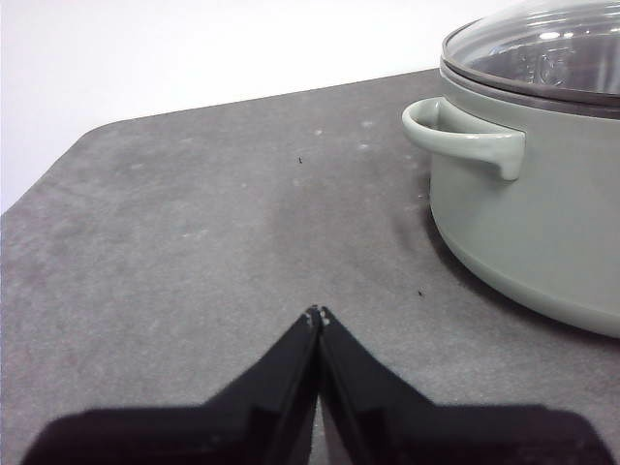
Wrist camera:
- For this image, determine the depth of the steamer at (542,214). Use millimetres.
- approx. 217 millimetres
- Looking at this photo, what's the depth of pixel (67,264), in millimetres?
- approx. 405 millimetres
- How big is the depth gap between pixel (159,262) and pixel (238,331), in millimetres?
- approx. 85 millimetres
